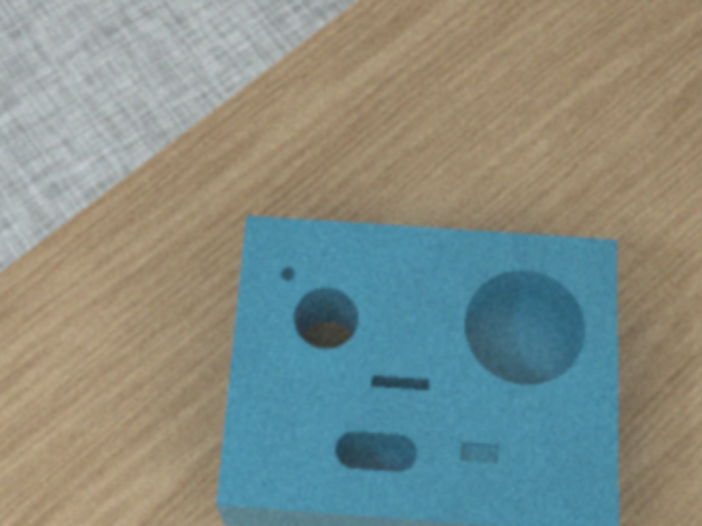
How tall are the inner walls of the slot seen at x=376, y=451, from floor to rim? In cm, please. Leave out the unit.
2.7

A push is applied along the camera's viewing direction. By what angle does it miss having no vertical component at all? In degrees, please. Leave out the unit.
69

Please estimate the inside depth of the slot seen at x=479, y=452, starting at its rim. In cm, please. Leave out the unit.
0.5

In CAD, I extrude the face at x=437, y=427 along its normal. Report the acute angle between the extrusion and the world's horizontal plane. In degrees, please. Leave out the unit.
90

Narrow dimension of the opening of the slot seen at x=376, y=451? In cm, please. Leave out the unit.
1.6

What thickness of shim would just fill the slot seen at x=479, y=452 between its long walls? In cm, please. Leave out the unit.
0.8

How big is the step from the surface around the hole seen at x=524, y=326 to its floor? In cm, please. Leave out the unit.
3.1

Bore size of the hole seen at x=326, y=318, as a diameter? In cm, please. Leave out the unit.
2.9

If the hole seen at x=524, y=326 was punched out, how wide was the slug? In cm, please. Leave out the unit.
5.3

